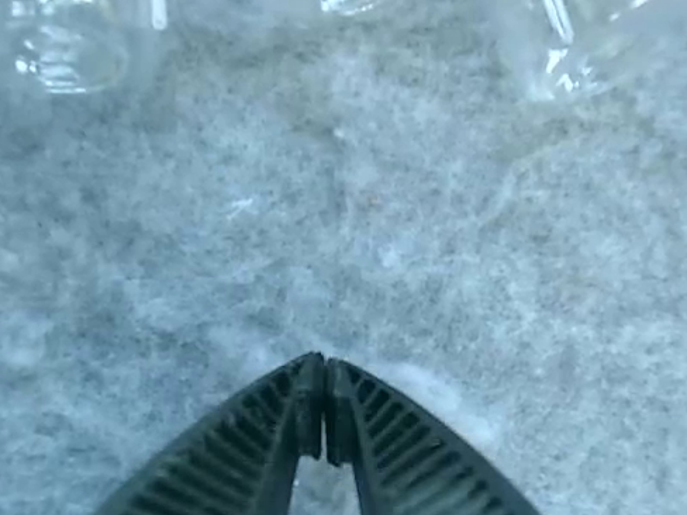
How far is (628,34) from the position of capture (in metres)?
0.152

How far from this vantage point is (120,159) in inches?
5.76

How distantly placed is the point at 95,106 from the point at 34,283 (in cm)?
4.2

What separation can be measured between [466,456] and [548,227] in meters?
0.066

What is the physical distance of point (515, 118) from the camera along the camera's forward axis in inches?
5.82

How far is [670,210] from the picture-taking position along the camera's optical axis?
5.65 inches

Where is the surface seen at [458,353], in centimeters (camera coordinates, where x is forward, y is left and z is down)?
(13.7, -2.5, 2.1)

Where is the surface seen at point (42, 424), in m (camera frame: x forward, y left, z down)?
(0.135, 0.062, 0.035)

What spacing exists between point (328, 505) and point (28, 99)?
0.371 ft

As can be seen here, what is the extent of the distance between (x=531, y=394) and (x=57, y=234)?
11.0cm

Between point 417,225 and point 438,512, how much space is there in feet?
0.231

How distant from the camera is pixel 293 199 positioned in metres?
0.144

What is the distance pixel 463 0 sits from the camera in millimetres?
154

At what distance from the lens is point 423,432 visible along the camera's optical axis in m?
0.103

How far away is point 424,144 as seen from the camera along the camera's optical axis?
0.147 m

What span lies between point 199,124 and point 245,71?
0.67 inches

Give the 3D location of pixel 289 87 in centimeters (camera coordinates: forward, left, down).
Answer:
(15.0, 1.3, -4.0)

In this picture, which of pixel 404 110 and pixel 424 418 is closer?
pixel 424 418

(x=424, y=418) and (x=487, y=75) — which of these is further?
(x=487, y=75)

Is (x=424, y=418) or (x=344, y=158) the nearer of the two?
(x=424, y=418)

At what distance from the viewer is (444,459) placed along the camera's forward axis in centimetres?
9.6
